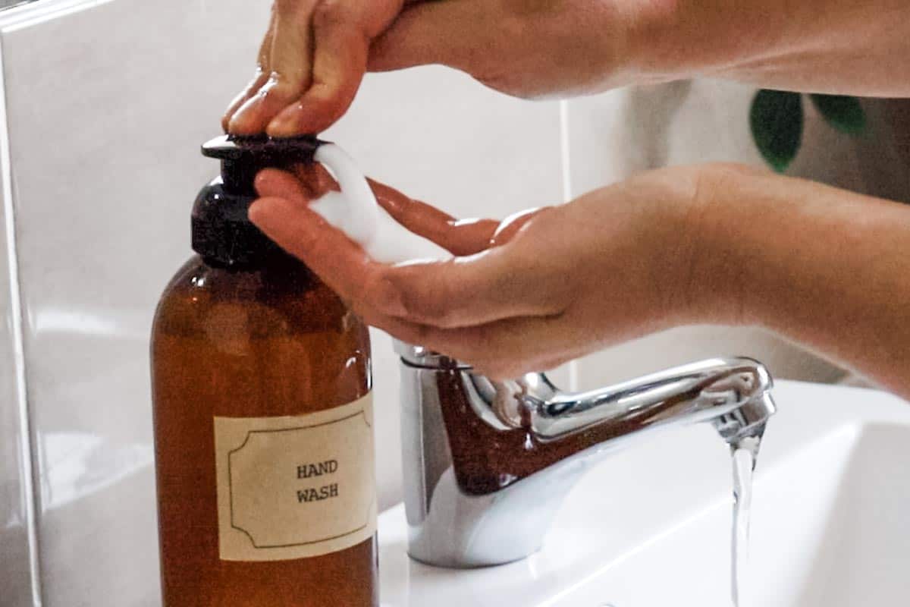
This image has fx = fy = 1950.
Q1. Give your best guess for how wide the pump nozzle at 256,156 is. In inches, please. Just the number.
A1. 0.7

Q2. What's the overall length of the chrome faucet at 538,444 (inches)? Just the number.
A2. 6.1

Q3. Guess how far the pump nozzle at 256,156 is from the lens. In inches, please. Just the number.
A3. 24.8

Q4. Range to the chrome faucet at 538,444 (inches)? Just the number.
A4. 31.4

